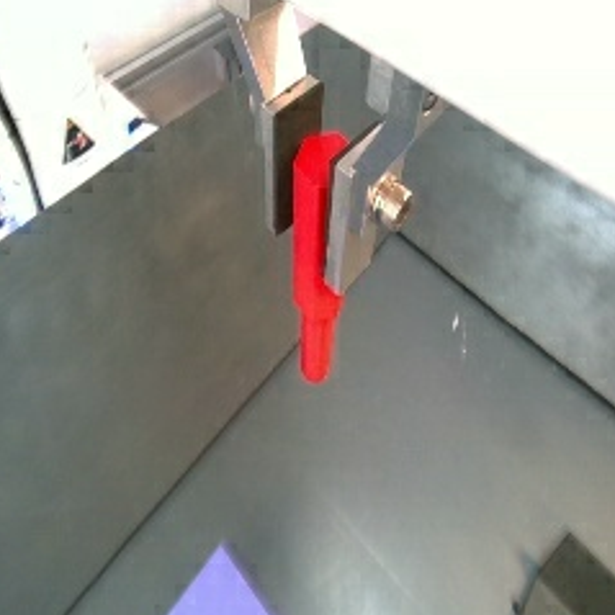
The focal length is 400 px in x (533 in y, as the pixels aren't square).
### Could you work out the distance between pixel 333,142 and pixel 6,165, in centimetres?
43.4 centimetres

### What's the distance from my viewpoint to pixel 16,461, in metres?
0.289 metres

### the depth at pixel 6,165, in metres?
0.417 metres

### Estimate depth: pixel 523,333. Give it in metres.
0.468 metres

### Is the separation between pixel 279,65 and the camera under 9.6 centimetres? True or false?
False

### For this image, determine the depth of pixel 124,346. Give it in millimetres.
333 millimetres

